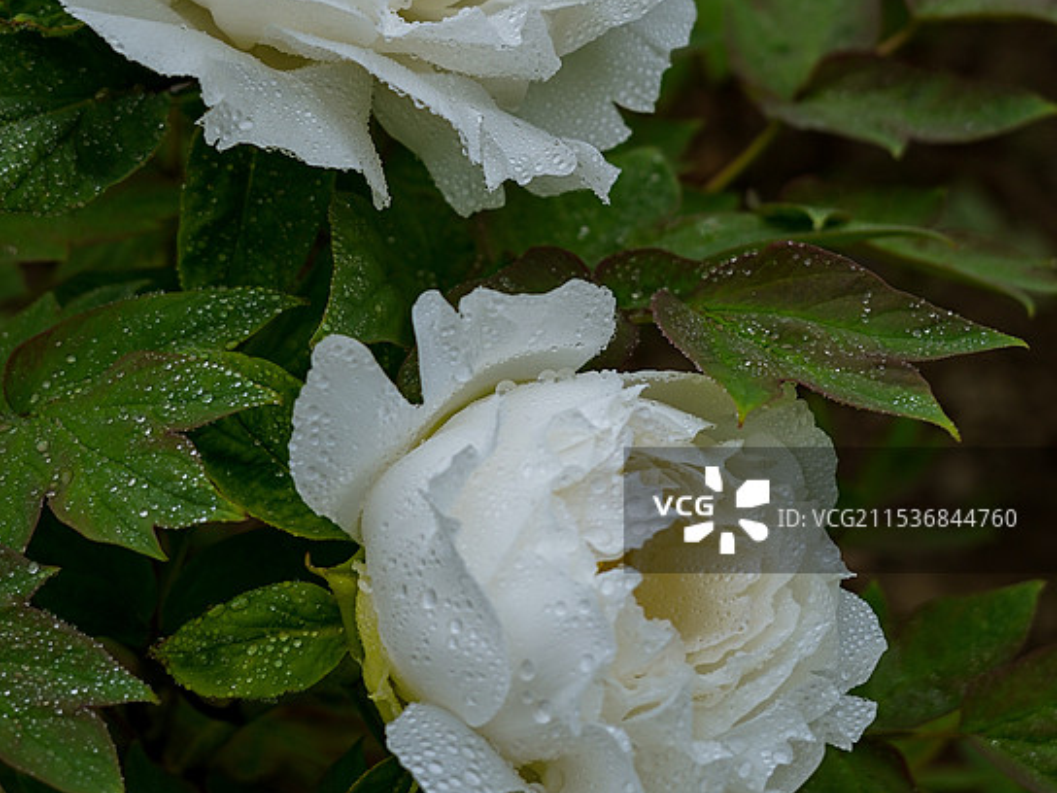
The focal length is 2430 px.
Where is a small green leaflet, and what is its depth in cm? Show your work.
Location: (799, 325)
Edge pixels: (597, 275), (1013, 344)
Span in the image = √((1013 - 597)² + (344 - 275)²) = 422 px
True span ≈ 9.2 cm
Depth = focal length · true span / span in the image = 2430 · 9.2 / 422 = 53.0 cm
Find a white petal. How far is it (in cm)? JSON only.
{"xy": [232, 74], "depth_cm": 49.0}
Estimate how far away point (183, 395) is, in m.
0.50
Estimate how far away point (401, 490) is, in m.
0.48
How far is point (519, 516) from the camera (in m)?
0.47
